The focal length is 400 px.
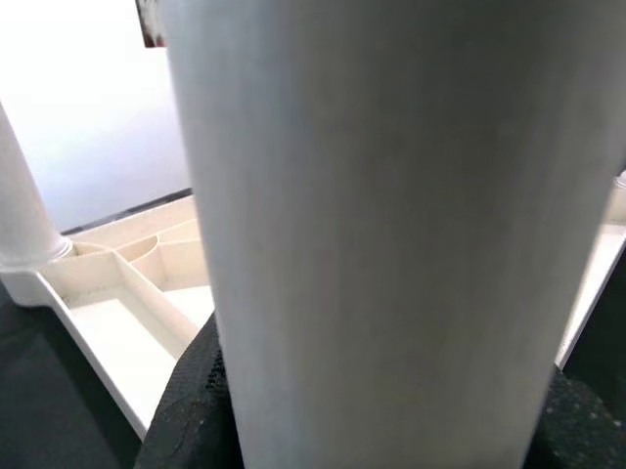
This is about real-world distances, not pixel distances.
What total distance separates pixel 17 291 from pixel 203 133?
1.098 ft

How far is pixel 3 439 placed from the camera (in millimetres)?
197

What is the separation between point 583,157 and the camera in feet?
0.145

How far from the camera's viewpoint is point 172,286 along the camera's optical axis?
1.047 feet

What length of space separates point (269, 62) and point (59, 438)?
234mm

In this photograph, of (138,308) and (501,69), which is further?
(138,308)

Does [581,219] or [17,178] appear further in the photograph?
[17,178]

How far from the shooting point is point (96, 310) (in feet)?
0.941

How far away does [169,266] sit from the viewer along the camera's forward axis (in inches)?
13.07

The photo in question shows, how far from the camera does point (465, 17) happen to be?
0.038 meters

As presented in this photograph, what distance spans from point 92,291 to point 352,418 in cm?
30.7

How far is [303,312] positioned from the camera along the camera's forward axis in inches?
2.07

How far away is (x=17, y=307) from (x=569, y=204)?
36.3cm

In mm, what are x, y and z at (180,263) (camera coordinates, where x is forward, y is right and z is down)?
(334, -114, 27)

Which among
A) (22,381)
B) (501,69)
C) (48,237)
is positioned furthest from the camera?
(48,237)

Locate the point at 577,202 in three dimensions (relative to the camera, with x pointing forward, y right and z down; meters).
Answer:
(0.047, 0.031, -0.003)

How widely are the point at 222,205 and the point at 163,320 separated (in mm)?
243

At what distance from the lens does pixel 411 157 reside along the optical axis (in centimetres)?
4.3

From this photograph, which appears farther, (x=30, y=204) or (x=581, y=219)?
(x=30, y=204)

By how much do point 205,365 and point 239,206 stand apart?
3.2 centimetres

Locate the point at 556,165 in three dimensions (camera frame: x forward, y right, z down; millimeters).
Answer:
(44, 27, -7)

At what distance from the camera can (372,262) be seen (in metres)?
0.048

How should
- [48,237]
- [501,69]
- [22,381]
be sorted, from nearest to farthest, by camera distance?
[501,69] < [22,381] < [48,237]
